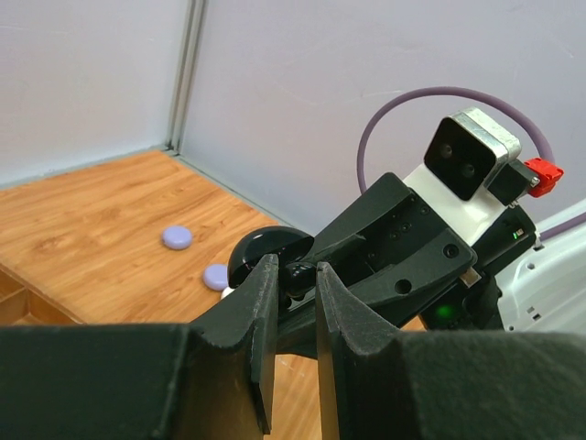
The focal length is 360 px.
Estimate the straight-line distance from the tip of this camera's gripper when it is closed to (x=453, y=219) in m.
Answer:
0.115

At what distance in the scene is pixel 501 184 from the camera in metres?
0.200

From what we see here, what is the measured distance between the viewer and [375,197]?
0.213 metres

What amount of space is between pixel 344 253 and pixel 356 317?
0.125 meters

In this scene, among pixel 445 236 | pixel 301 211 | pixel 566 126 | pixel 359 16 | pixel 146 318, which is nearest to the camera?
pixel 445 236

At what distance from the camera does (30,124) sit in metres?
0.591

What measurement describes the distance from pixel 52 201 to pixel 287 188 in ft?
1.520

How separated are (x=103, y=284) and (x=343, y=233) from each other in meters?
0.421

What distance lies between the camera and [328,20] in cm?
67.2

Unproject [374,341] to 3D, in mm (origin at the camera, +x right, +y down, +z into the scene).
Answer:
(15, 23, 70)

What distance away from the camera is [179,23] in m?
0.750

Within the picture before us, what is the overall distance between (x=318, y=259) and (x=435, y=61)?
576mm

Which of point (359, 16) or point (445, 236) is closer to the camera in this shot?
point (445, 236)

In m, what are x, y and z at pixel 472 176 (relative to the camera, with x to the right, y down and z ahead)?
(0.099, -0.027, 0.202)

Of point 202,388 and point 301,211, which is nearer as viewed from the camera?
point 202,388

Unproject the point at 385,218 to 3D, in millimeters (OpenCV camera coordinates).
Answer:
(52, -3, 213)

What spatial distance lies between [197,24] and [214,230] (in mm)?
461

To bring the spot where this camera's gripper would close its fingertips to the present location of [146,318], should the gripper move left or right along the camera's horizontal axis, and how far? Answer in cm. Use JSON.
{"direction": "left", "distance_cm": 20.1}

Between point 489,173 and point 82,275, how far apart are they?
513mm

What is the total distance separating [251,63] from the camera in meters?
0.769

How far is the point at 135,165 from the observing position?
0.762 metres

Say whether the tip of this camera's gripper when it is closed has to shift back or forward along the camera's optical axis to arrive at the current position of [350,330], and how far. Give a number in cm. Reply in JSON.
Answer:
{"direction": "back", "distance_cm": 7.2}

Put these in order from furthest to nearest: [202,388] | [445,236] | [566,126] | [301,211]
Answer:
1. [301,211]
2. [566,126]
3. [445,236]
4. [202,388]

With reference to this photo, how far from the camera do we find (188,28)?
77.3cm

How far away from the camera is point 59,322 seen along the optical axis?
0.399 m

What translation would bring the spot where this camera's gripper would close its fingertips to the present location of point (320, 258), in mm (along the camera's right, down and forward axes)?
(12, 1, 43)

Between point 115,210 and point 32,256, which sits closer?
point 32,256
